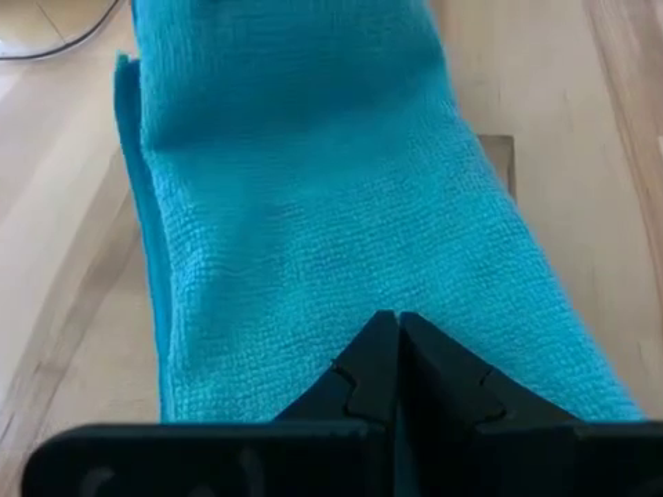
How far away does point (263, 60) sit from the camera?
0.13 meters

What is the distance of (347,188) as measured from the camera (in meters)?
0.13

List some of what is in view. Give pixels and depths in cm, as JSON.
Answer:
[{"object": "folded strip", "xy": [326, 249], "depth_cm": 12.0}]

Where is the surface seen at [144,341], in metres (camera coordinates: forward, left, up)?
(0.128, 0.052, -0.026)

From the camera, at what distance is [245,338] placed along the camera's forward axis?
0.11 metres

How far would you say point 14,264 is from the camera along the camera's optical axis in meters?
0.15

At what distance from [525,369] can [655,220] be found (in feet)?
0.21

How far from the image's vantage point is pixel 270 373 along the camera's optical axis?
10.4 centimetres

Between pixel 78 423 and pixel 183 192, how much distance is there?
67 millimetres

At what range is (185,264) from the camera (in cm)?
11.7

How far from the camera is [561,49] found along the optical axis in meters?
0.16

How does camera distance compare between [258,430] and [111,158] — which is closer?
[258,430]

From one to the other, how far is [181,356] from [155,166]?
0.196 ft

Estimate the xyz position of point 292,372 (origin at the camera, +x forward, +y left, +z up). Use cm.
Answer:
(10.3, 0.9, -2.8)

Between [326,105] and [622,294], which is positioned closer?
[622,294]

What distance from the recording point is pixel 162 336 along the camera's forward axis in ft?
0.38

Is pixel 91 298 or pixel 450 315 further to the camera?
pixel 91 298

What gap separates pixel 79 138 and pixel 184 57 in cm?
8.2
